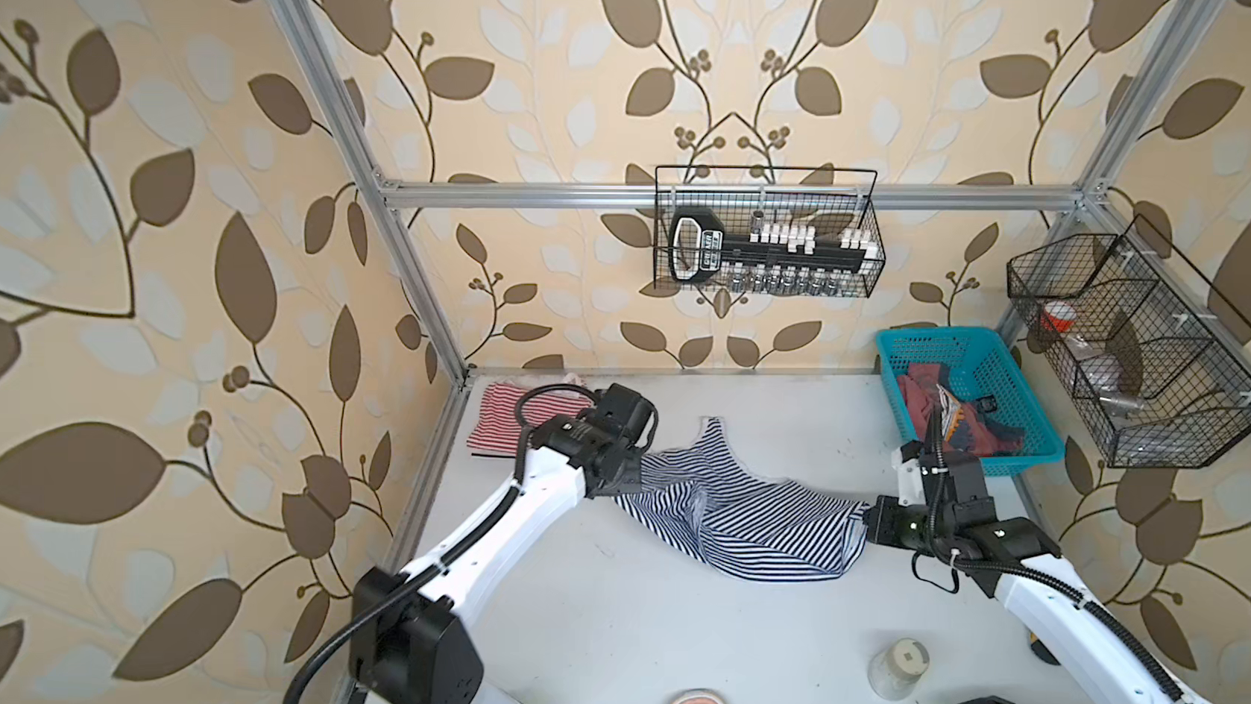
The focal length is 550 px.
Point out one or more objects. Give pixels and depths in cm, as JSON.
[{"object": "black socket tool set", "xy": [772, 258], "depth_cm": 84.8}]
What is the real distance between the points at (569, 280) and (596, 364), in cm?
22.5
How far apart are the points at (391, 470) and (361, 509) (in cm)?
9.8
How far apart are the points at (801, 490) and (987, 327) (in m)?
0.576
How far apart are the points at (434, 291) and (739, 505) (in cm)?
74.2
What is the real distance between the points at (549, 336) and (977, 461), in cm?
87.8
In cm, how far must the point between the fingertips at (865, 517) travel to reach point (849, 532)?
3.5
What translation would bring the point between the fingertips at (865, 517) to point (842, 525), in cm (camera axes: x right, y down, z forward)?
-3.0, 1.6, 1.8
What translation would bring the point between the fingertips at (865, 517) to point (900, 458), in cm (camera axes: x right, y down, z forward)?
2.7, -9.3, -6.5
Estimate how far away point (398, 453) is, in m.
1.018
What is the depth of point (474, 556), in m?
0.464
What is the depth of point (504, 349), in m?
1.214
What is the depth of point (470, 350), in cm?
123.2
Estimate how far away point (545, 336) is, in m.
1.191
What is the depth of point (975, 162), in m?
0.905
